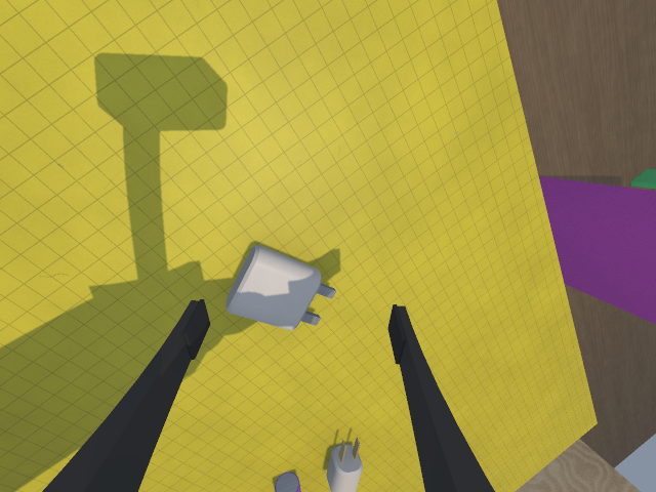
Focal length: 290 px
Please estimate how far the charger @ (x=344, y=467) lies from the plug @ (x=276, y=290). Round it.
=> 18 cm
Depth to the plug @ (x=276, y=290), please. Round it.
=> 17 cm
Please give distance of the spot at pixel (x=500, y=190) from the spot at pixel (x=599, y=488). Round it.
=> 63 cm
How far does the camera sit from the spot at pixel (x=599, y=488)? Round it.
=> 50 cm
